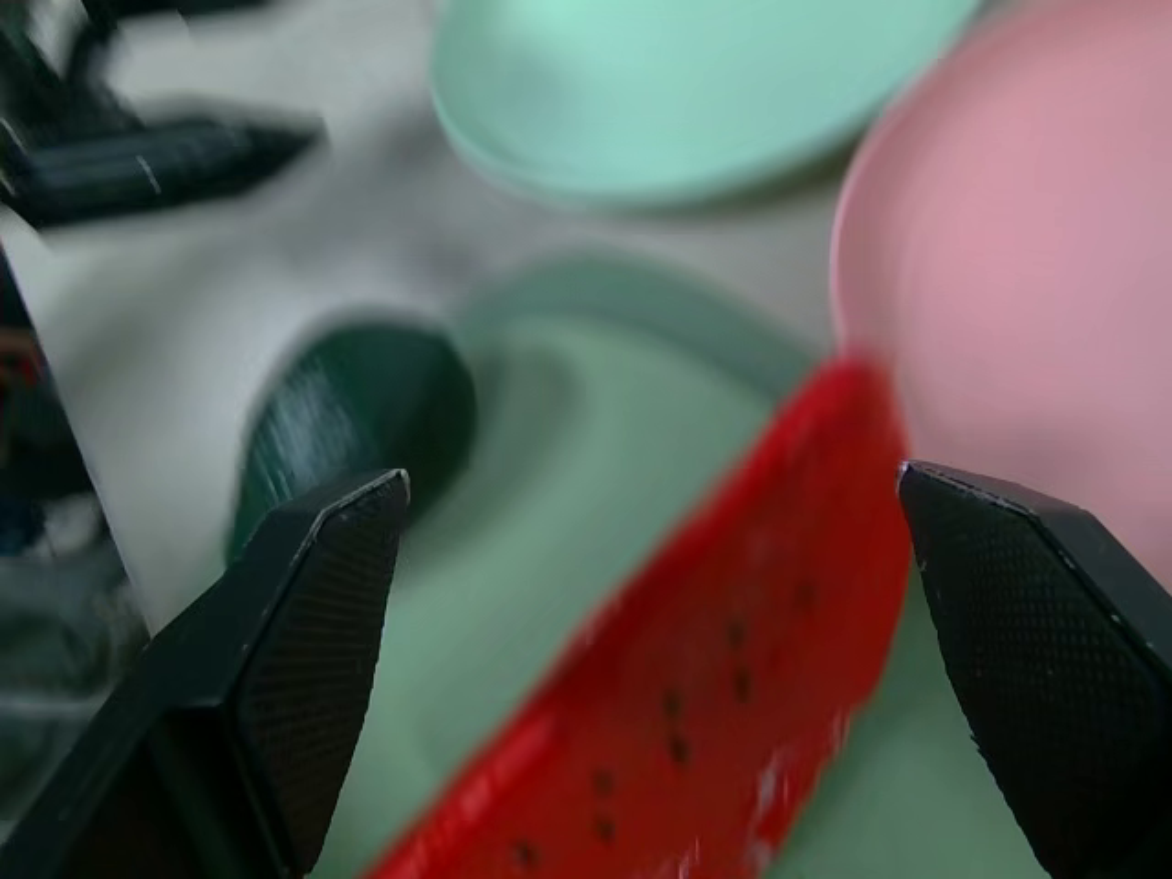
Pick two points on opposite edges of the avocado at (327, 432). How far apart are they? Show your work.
True span ≈ 6.2 cm
Edge pixels: (246, 455), (472, 394)
Apparent span = √((472 − 246)² + (455 − 394)²) = 234 px
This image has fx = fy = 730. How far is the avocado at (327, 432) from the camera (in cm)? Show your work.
Depth = focal length × true span ÷ apparent span = 730 × 6.2 ÷ 234 = 19.3 cm
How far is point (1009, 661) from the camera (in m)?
0.076
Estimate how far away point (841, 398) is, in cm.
11.0
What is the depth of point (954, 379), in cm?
17.1
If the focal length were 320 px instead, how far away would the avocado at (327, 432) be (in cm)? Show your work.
Depth = focal length × true span ÷ apparent span = 320 × 6.2 ÷ 234 = 8.5 cm
